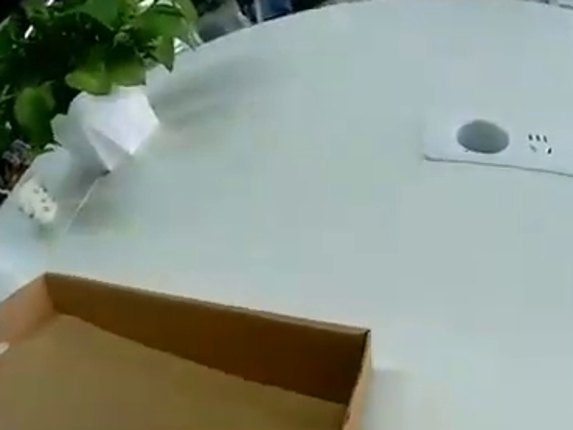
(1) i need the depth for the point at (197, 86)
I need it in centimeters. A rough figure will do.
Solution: 55 cm
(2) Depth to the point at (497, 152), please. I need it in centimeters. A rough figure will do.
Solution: 20 cm
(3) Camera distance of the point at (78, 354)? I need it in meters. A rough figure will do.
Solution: 0.18 m
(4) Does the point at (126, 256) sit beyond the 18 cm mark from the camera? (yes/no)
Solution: Yes
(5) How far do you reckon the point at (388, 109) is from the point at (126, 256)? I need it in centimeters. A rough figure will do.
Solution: 27 cm
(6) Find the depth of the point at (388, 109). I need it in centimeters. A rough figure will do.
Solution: 28 cm
